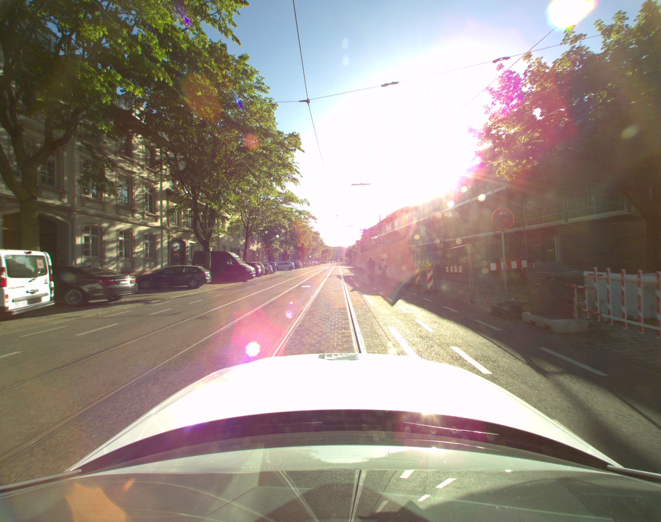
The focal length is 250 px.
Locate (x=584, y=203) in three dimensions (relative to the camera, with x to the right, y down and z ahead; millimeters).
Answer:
(12662, -2800, 12549)

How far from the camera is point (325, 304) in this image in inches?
338

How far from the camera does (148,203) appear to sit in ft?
63.7

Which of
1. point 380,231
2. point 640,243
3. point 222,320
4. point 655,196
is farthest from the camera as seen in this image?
point 380,231

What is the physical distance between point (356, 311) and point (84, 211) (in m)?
17.1

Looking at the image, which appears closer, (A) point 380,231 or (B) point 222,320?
(B) point 222,320

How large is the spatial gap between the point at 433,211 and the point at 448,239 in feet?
20.5

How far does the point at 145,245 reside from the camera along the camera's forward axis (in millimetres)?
19366

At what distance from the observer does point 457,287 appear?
13.2 metres

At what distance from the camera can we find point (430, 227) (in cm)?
2921

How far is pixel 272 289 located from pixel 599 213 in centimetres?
1657

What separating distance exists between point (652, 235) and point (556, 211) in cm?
639

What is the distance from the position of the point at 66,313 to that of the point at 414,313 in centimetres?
1083

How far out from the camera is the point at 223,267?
20.9 metres

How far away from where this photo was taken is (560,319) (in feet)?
17.2

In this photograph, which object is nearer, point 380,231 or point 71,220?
point 71,220

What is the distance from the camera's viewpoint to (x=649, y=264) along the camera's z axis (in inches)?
325

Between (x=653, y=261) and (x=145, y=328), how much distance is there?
15.2m

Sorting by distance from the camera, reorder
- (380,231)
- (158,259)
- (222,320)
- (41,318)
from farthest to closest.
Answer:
(380,231), (158,259), (41,318), (222,320)

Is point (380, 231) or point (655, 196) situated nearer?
point (655, 196)

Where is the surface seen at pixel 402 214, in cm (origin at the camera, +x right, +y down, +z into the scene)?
(1042, -692, 3835)

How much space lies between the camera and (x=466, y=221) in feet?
73.1

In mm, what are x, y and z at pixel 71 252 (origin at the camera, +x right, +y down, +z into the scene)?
(-14513, -361, 13584)
